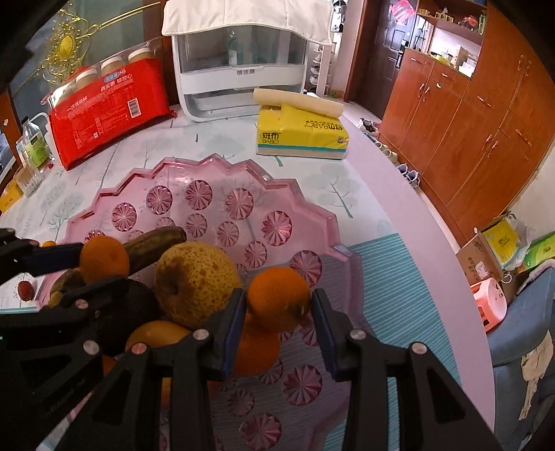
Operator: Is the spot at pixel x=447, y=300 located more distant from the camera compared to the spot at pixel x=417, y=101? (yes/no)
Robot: No.
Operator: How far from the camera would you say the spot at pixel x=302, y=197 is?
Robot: Approximately 6 inches.
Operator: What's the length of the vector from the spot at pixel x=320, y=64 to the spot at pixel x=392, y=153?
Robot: Approximately 68 inches.
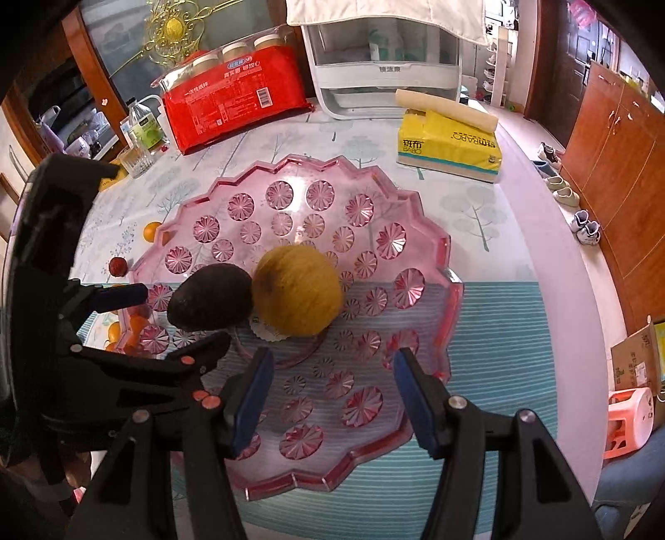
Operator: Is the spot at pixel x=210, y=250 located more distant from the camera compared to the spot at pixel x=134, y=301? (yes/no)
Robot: Yes.
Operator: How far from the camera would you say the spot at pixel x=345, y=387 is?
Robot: Approximately 6 inches.
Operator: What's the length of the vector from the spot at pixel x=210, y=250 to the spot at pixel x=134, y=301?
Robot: Approximately 4 inches.
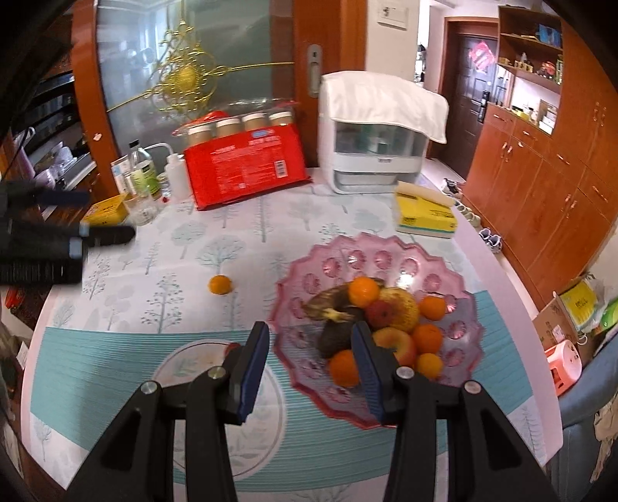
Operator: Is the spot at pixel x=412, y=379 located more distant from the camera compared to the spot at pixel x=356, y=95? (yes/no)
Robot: No.
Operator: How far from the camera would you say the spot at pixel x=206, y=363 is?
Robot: Approximately 11 inches.
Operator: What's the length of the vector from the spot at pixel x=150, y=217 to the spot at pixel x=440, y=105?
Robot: Approximately 30 inches.
